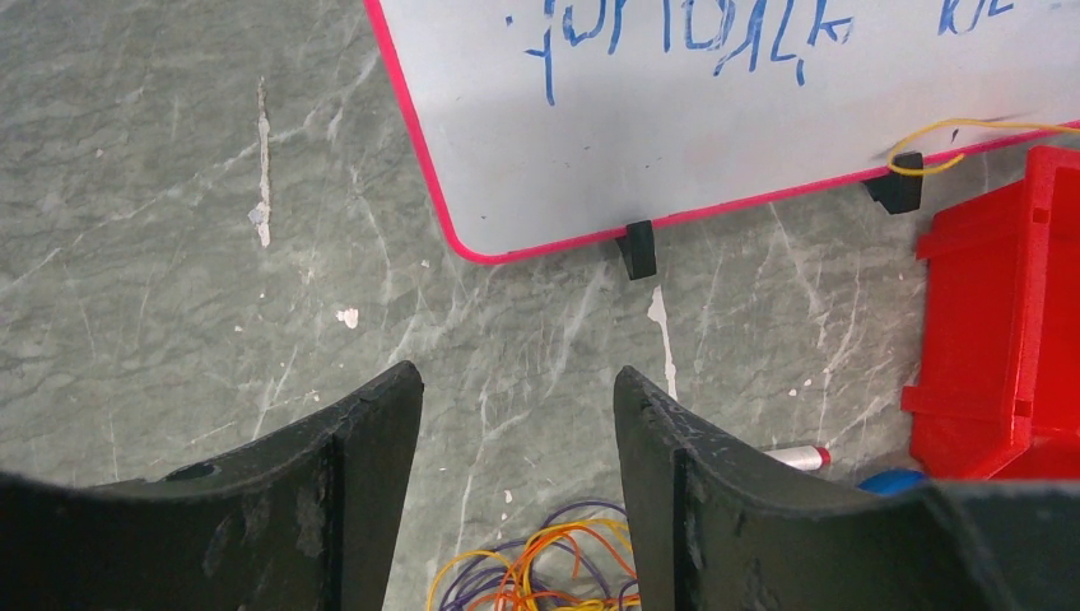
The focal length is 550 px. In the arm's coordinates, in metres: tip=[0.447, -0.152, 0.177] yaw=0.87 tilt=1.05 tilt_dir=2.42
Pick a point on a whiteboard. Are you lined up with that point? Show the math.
Whiteboard: pixel (605, 113)
Where the gripper would land, going straight down: (518, 387)
Gap right in the image ≈ 0.038 m
Gap up in the image ≈ 0.120 m
Image right, in the arm's axes = (cos(yaw), sin(yaw)) = (cos(0.87), sin(0.87)) = (0.645, 0.764)
Image up, in the arm's axes = (-sin(yaw), cos(yaw)) = (-0.764, 0.645)
Move = gap right × image right + gap up × image up = 0.038 × (0.645, 0.764) + 0.120 × (-0.764, 0.645) = (-0.067, 0.106) m
Goal = tip + move = (0.447, -0.152) + (-0.067, 0.106) = (0.380, -0.046) m
Distance to move = √((-0.067)² + 0.106²) = 0.125 m
Lined up (within 0.02 m)? 0.125 ≥ 0.02, so no
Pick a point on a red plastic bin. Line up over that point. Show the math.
Red plastic bin: pixel (991, 401)
Where the gripper would land, going straight down: (518, 387)
Gap right in the image ≈ 0.219 m
Gap up in the image ≈ -0.007 m
Image right, in the arm's axes = (cos(yaw), sin(yaw)) = (cos(0.87), sin(0.87)) = (0.645, 0.764)
Image up, in the arm's axes = (-sin(yaw), cos(yaw)) = (-0.764, 0.645)
Move = gap right × image right + gap up × image up = 0.219 × (0.645, 0.764) + (-0.007) × (-0.764, 0.645) = (0.147, 0.163) m
Goal = tip + move = (0.447, -0.152) + (0.147, 0.163) = (0.594, 0.011) m
Distance to move = √(0.147² + 0.163²) = 0.219 m
Lined up before the move (within 0.02 m)? 0.219 ≥ 0.02, so no
